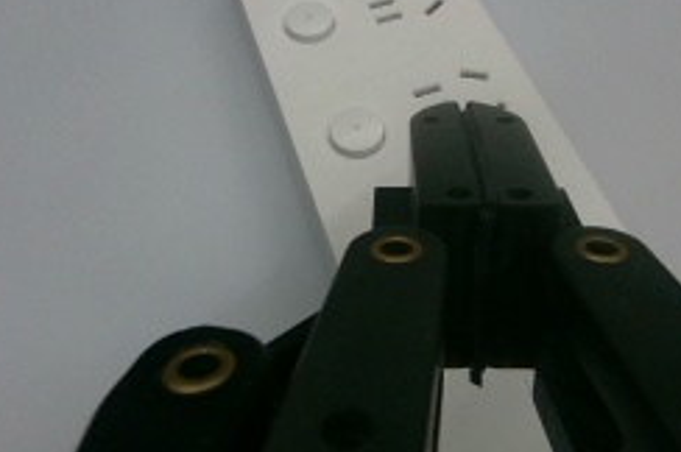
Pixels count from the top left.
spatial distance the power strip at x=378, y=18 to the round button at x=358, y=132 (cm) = 4
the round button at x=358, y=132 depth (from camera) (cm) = 16
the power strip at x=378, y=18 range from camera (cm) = 18
